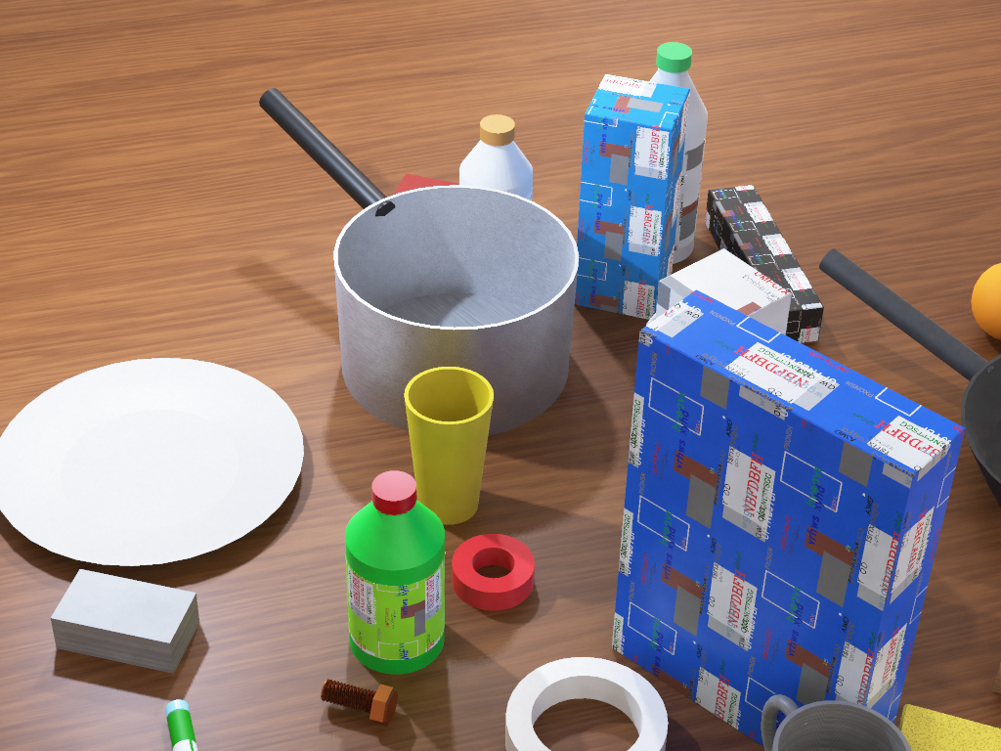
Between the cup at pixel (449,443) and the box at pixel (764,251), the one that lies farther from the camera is the box.
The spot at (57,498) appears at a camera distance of 1.45 meters.
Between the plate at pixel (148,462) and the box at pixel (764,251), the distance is 0.58 meters.
